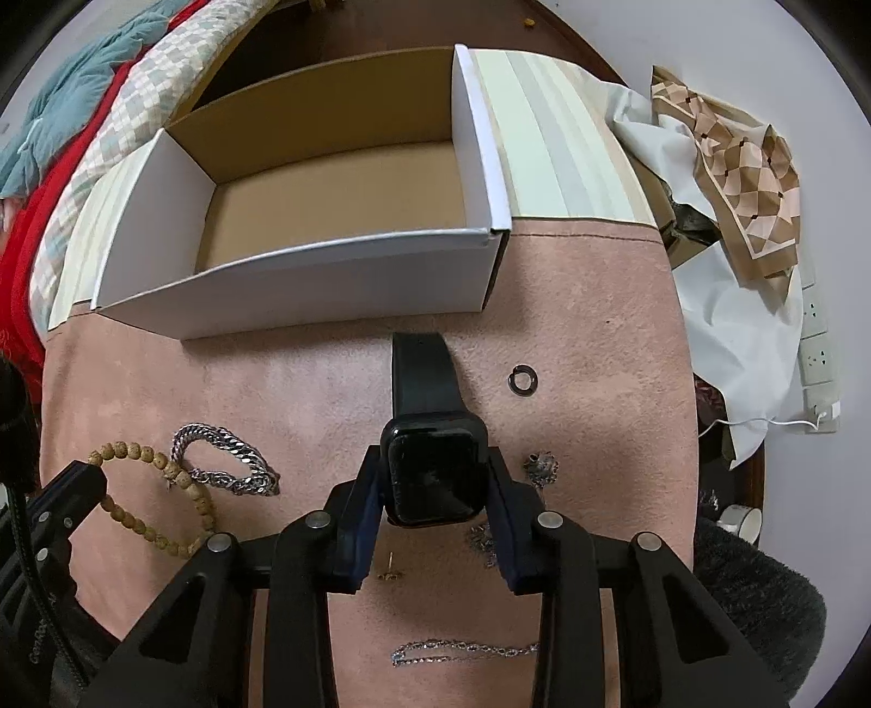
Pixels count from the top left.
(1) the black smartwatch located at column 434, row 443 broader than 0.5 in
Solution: Yep
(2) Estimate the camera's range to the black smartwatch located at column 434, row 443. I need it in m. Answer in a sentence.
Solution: From the lens, the black smartwatch located at column 434, row 443 is about 0.099 m away.
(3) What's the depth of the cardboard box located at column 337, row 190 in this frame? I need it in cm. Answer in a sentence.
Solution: The estimated depth of the cardboard box located at column 337, row 190 from the camera is 16.8 cm.
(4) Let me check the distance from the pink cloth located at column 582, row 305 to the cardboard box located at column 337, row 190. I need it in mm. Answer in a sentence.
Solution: The vector from the pink cloth located at column 582, row 305 to the cardboard box located at column 337, row 190 has a length of 148 mm.
